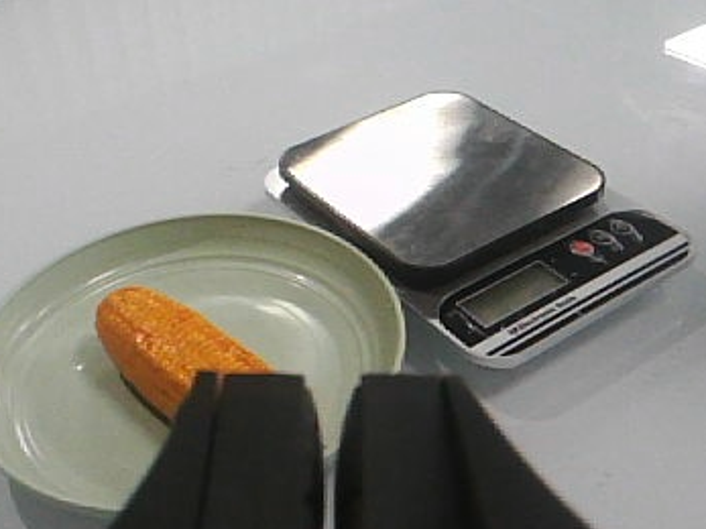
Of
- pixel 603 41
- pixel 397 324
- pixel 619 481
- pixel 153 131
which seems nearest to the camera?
pixel 619 481

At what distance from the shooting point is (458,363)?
47.2 cm

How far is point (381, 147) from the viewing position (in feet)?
1.84

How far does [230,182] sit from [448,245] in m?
0.18

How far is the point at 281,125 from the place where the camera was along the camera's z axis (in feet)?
2.18

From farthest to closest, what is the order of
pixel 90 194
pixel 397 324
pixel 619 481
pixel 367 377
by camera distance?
pixel 90 194, pixel 397 324, pixel 619 481, pixel 367 377

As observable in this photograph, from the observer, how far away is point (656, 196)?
580mm

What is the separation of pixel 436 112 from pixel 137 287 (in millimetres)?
223

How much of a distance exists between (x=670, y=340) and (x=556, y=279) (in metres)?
0.06

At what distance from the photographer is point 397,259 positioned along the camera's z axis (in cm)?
47.8

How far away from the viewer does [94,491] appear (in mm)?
405

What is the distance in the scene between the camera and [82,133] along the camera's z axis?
66.8 centimetres

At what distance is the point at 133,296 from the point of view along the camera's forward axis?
452 mm

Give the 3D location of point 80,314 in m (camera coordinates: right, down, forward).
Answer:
(-0.135, 0.025, 0.495)

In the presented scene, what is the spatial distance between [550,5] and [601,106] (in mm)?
172

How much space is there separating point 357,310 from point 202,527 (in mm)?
395

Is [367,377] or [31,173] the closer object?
[367,377]

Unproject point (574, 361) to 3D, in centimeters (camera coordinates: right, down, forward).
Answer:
(10.4, 4.5, 47.4)

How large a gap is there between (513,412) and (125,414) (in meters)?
0.17

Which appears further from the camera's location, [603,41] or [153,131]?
[603,41]

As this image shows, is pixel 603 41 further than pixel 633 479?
Yes

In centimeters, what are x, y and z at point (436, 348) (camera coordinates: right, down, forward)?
(4.0, 4.0, 47.8)

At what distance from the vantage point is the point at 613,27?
0.76m
